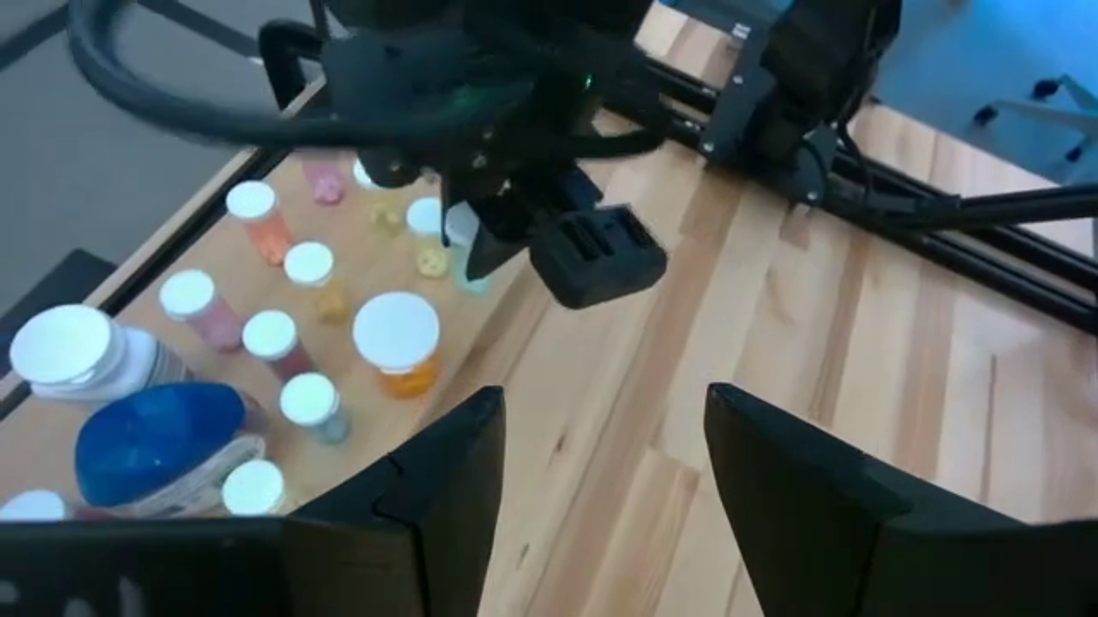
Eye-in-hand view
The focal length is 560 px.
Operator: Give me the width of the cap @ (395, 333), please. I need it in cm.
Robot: 4.5 cm
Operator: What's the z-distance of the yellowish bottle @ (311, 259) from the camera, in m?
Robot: 0.316 m
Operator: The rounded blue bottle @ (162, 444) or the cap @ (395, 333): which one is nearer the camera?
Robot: the rounded blue bottle
